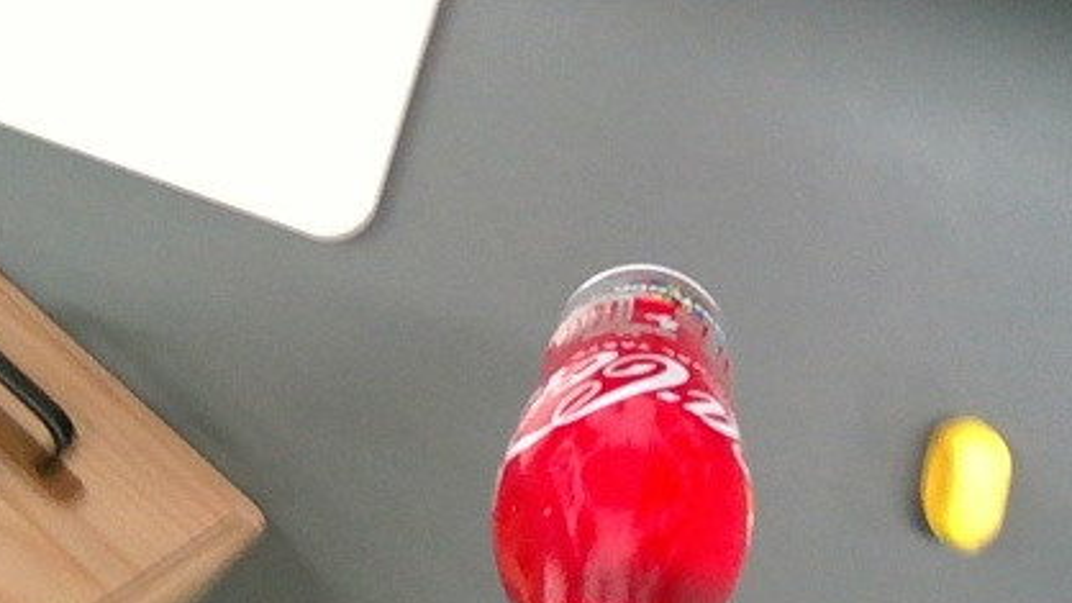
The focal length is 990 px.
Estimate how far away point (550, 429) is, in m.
0.182
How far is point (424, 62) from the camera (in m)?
0.635
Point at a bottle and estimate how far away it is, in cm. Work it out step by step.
Pixel: (621, 509)
Edges: (501, 574), (735, 580)
Apparent size = √((735 - 501)² + (580 - 574)²) = 234 px
Actual size ≈ 4.1 cm
Depth = focal length · actual size / apparent size = 990 · 4.1 / 234 = 17.3 cm
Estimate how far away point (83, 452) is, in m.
0.591
